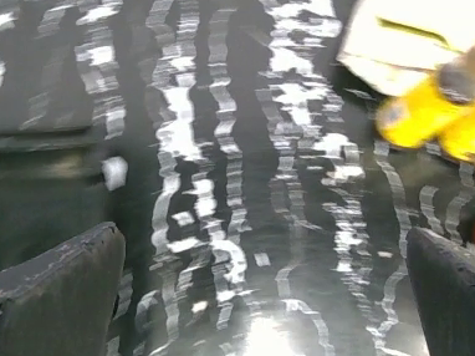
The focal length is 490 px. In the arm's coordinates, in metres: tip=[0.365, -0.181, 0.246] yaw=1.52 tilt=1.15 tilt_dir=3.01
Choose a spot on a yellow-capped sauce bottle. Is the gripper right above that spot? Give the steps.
Yellow-capped sauce bottle: pixel (414, 117)
Where the gripper would land: (215, 280)
Gap right in the image ≈ 0.140 m
Gap up in the image ≈ 0.120 m
Image right, in the arm's axes = (cos(yaw), sin(yaw)) = (cos(1.52), sin(1.52)) = (0.051, 0.999)
Image up, in the arm's axes = (-sin(yaw), cos(yaw)) = (-0.999, 0.051)
Move = gap right × image right + gap up × image up = 0.140 × (0.051, 0.999) + 0.120 × (-0.999, 0.051) = (-0.113, 0.146) m
Target = tip + move = (0.365, -0.181) + (-0.113, 0.146) = (0.252, -0.035) m
Length of the move = √((-0.113)² + 0.146²) = 0.185 m
Lined up (within 0.02 m)? 0.185 ≥ 0.02, so no
